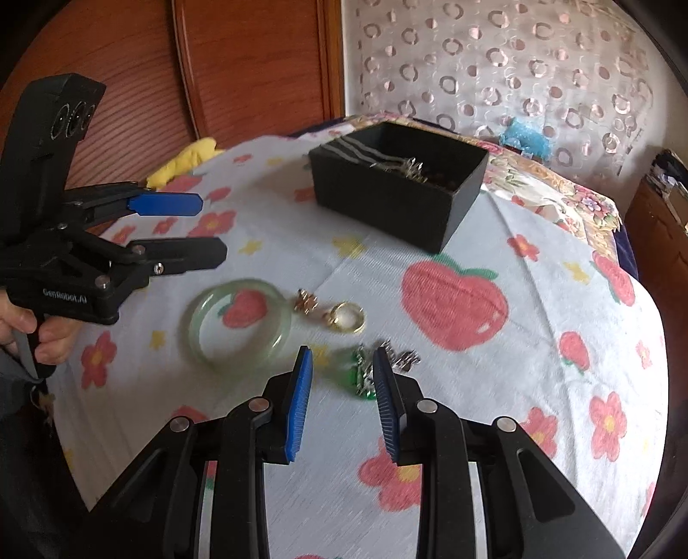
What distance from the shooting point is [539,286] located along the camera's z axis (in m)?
0.17

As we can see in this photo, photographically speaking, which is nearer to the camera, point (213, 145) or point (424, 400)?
point (424, 400)

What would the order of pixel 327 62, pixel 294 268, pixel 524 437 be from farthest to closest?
pixel 327 62 → pixel 294 268 → pixel 524 437

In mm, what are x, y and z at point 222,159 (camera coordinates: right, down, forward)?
(-192, -208, 356)

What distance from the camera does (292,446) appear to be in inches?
2.55

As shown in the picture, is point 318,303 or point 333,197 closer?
point 318,303

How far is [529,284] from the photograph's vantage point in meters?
0.17

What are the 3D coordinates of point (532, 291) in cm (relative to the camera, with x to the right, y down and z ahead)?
(15.0, 0.1, 17.0)

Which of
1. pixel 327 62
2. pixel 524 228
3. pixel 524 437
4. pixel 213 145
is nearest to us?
pixel 524 437

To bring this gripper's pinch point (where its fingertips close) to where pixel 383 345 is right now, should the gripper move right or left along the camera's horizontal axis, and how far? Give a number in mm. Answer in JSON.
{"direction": "right", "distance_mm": 23}

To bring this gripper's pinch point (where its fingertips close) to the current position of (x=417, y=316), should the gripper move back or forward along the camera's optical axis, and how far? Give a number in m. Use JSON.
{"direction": "forward", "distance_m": 0.034}

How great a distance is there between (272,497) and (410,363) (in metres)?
0.11

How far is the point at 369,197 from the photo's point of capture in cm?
19.8

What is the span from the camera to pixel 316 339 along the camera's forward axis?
15.7cm

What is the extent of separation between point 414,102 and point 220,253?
2.17 metres

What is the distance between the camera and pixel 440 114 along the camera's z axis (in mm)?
1587

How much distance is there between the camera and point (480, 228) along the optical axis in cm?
21.7

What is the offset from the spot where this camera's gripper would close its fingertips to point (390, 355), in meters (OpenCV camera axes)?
(0.026, 0.001, 0.019)

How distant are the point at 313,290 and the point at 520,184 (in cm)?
105.8

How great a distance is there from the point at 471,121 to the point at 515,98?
416 millimetres

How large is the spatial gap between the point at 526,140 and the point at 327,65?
1.39m

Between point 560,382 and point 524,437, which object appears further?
point 560,382

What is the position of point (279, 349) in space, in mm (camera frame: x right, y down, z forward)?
(-38, 36, 153)

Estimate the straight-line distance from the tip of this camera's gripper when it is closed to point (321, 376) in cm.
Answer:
2.1

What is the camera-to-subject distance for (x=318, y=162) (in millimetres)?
205

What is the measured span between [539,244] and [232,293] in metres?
0.28

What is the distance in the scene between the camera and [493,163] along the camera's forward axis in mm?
927
